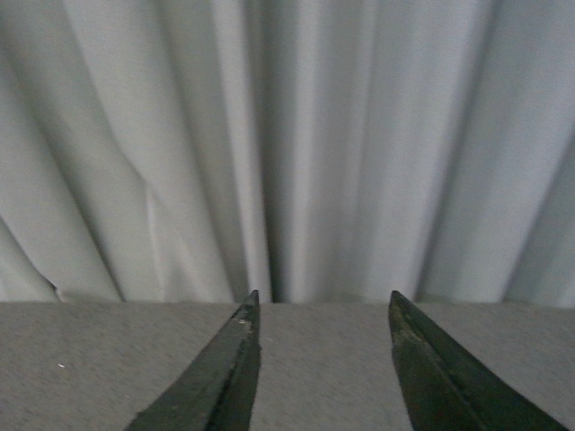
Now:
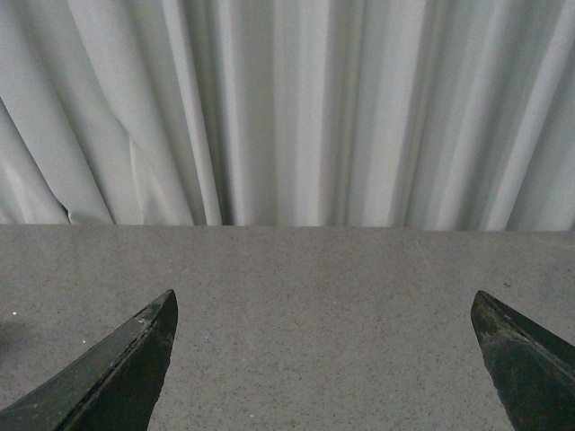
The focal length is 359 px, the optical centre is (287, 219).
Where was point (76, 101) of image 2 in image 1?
[69, 135]
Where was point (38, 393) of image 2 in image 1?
on the gripper
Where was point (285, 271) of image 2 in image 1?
[383, 394]
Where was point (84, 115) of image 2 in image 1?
[81, 155]
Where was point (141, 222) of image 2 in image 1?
[158, 296]
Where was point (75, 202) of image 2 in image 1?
[66, 275]
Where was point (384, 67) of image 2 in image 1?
[529, 91]
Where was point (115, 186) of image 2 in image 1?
[123, 250]
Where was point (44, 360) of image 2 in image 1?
out of view
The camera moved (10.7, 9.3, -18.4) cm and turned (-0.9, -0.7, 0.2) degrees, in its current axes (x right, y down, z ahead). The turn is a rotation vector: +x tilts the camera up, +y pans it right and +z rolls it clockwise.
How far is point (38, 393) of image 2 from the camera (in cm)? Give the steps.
Same point in image 1: it moves with the camera, so can't triangulate
Estimated depth ≈ 6.3 cm
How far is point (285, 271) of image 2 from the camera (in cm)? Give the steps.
Same point in image 1: (383, 394)
Lens distortion: small
Without the rotation = (383, 394) rotated by (0.9, 0.7, -0.2) degrees = (388, 387)
Disparity in y = 387 − 271 = 116 px
Pixels from centre = 387 − 219 = 168 px
Depth = (focal length × move down − pixels from centre × move ahead) ÷ disparity = (359 × 9.3 − 168 × (-18.4)) ÷ 116 = (3338.7 − (-3091.2)) ÷ 116 = 6429.9 ÷ 116 = 55.4 cm
